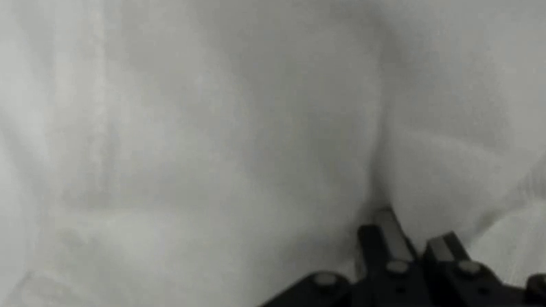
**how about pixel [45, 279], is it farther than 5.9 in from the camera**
Yes

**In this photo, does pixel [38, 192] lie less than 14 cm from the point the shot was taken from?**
No

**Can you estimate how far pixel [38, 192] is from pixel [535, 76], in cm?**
Straight line: 17.3 cm.

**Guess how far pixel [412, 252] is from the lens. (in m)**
I'd estimate 0.141 m.

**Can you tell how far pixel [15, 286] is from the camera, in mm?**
It's roughly 204 mm from the lens.

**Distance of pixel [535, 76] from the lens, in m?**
I'd say 0.148 m.

